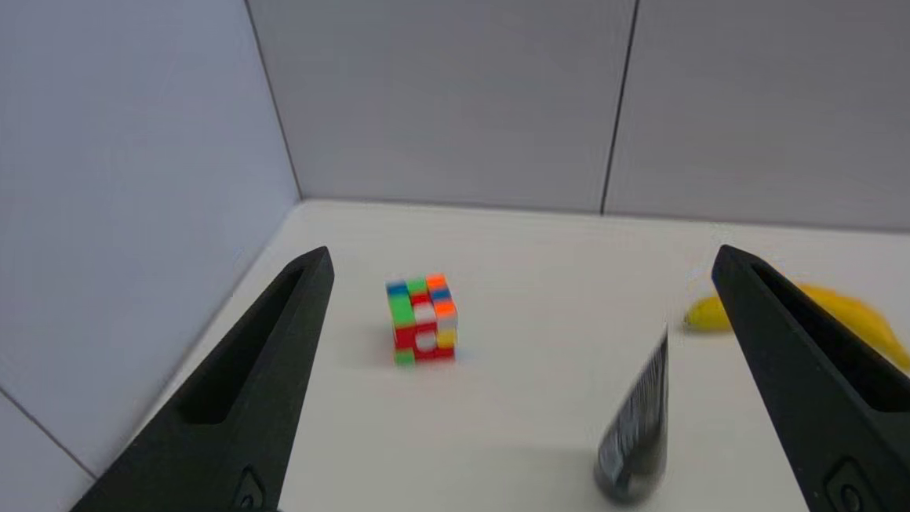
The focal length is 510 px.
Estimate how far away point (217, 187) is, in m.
0.505
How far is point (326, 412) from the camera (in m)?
0.431
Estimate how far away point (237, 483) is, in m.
0.069
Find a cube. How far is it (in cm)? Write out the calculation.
Position in the image: (423, 308)
Endpoints: (418, 278), (428, 360)
Size in pixels = √((428 − 418)² + (360 − 278)²) = 83 px
Physical size ≈ 7.6 cm
Distance = focal length × physical size / size in pixels = 510 × 7.6 / 83 = 46.7 cm
